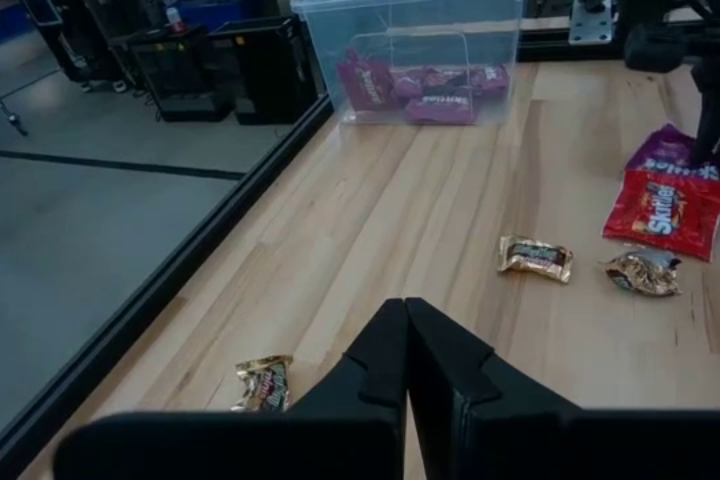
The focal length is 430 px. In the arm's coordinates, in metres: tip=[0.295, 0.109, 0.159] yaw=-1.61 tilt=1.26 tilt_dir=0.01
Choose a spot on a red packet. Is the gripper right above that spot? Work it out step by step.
Red packet: at (670, 206)
Going straight down, the gripper lands: below the picture
Offset right in the picture ≈ 0.208 m
Offset up in the picture ≈ 0.203 m
Picture right, in the arm's axes = (cos(yaw), sin(yaw)) = (cos(-1.61), sin(-1.61)) = (-0.039, -0.999)
Picture up, in the arm's axes = (-sin(yaw), cos(yaw)) = (0.999, -0.039)
Move = offset right * picture right + offset up * picture up = 0.208 * (-0.039, -0.999) + 0.203 * (0.999, -0.039) = (0.195, -0.216) m
New position = tip + move = (0.295, 0.109) + (0.195, -0.216) = (0.490, -0.107) m
Length of the move = sqrt(0.195^2 + (-0.216)^2) = 0.291 m
Lined up (within 0.02 m)? 0.291 >= 0.02, so no
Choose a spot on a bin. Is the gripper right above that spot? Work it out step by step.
Bin: at (418, 55)
Going straight down, the gripper lands: below the picture
Offset right in the picture ≈ 0.043 m
Offset up in the picture ≈ 0.414 m
Picture right, in the arm's axes = (cos(yaw), sin(yaw)) = (cos(-1.61), sin(-1.61)) = (-0.039, -0.999)
Picture up, in the arm's axes = (-sin(yaw), cos(yaw)) = (0.999, -0.039)
Move = offset right * picture right + offset up * picture up = 0.043 * (-0.039, -0.999) + 0.414 * (0.999, -0.039) = (0.412, -0.059) m
New position = tip + move = (0.295, 0.109) + (0.412, -0.059) = (0.707, 0.050) m
Length of the move = sqrt(0.412^2 + (-0.059)^2) = 0.416 m
Lined up (within 0.02 m)? 0.416 >= 0.02, so no
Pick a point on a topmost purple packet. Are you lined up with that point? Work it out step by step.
Topmost purple packet: at (664, 152)
Going straight down, the gripper lands: below the picture
Offset right in the picture ≈ 0.239 m
Offset up in the picture ≈ 0.273 m
Picture right, in the arm's axes = (cos(yaw), sin(yaw)) = (cos(-1.61), sin(-1.61)) = (-0.039, -0.999)
Picture up, in the arm's axes = (-sin(yaw), cos(yaw)) = (0.999, -0.039)
Move = offset right * picture right + offset up * picture up = 0.239 * (-0.039, -0.999) + 0.273 * (0.999, -0.039) = (0.263, -0.249) m
New position = tip + move = (0.295, 0.109) + (0.263, -0.249) = (0.558, -0.140) m
Length of the move = sqrt(0.263^2 + (-0.249)^2) = 0.362 m
Lined up (within 0.02 m)? 0.362 >= 0.02, so no
